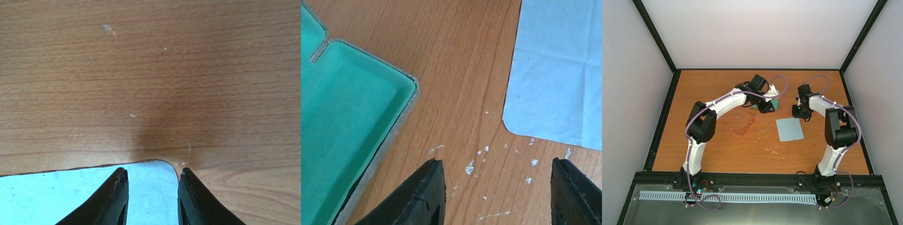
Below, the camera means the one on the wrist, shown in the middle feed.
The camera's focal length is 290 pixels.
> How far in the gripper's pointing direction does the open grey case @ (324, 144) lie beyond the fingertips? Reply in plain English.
Along the tool axis, the open grey case @ (324, 144) sits beyond the tool tip by 0.072 meters.
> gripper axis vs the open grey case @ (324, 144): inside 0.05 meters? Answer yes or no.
no
